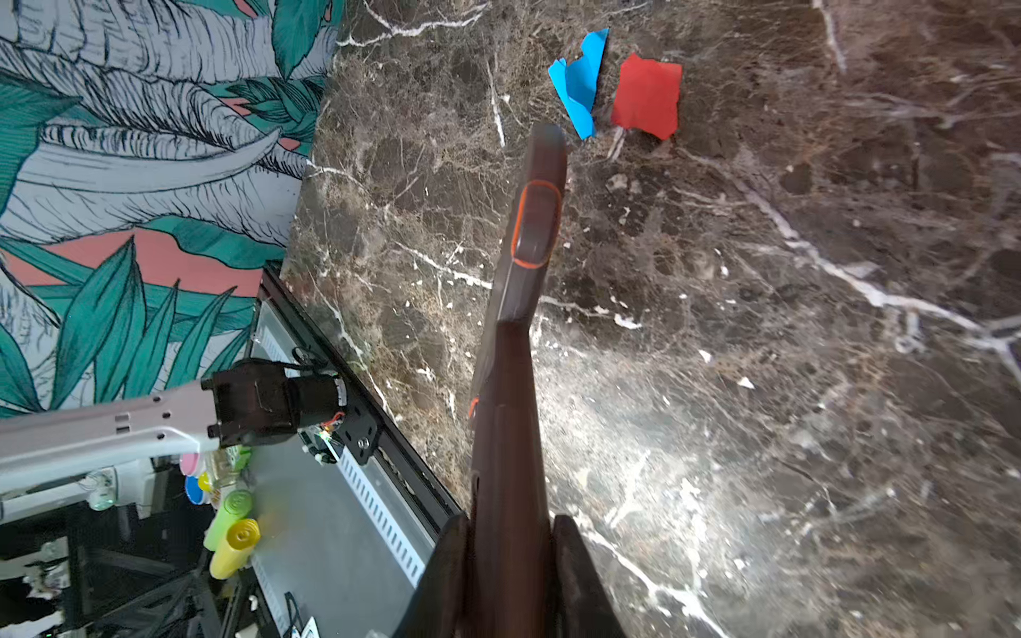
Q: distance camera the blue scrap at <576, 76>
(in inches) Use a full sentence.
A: The blue scrap at <576, 76> sits 11.5 inches from the camera.
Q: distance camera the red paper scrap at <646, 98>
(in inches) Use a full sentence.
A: The red paper scrap at <646, 98> sits 10.4 inches from the camera.
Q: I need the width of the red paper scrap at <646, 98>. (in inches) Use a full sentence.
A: A grasp on the red paper scrap at <646, 98> requires a jaw opening of about 1.9 inches.
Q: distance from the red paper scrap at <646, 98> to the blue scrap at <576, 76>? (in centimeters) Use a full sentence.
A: The estimated distance from the blue scrap at <576, 76> to the red paper scrap at <646, 98> is 6.5 centimeters.
